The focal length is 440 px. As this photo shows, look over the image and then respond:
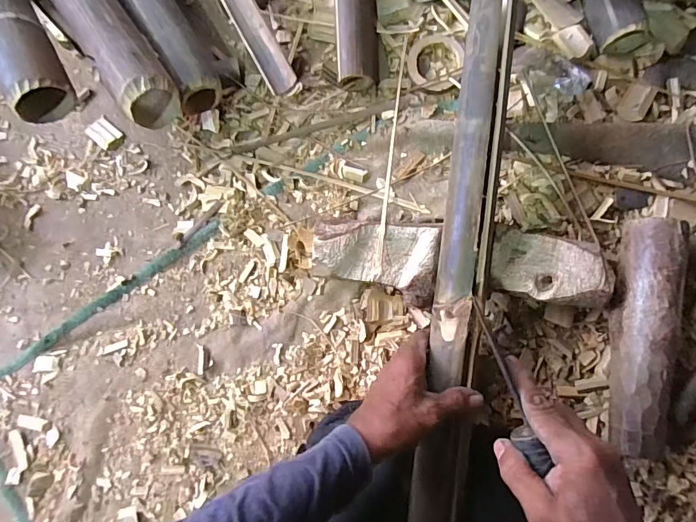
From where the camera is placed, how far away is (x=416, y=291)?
490 mm

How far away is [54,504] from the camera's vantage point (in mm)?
545

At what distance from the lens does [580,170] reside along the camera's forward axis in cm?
50.7

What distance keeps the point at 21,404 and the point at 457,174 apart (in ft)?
1.902

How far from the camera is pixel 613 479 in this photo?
0.304m

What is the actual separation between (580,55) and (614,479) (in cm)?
46.3

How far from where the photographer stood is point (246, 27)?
533 mm

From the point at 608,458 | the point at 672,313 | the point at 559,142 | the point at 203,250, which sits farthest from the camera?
the point at 203,250

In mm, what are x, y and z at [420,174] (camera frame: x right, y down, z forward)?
(92, -108, 539)

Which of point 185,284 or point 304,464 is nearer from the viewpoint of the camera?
point 304,464

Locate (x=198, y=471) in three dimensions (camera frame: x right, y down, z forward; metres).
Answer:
(-0.170, 0.242, 0.533)

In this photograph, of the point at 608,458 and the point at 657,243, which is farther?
the point at 657,243

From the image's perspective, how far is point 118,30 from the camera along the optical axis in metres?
0.489

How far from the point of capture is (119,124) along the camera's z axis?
598 millimetres

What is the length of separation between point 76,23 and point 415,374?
1.707ft

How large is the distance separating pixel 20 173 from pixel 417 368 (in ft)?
1.864

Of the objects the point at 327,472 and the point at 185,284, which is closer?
the point at 327,472

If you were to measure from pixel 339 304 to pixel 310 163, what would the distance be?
0.598 feet

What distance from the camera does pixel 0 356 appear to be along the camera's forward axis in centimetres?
58.5

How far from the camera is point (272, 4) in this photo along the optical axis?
59.0 centimetres

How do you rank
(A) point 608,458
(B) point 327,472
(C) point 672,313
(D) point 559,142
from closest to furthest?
(A) point 608,458 → (B) point 327,472 → (C) point 672,313 → (D) point 559,142

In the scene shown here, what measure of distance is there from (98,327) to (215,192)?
0.711 feet

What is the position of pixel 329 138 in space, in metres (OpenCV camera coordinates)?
(-0.022, -0.158, 0.567)
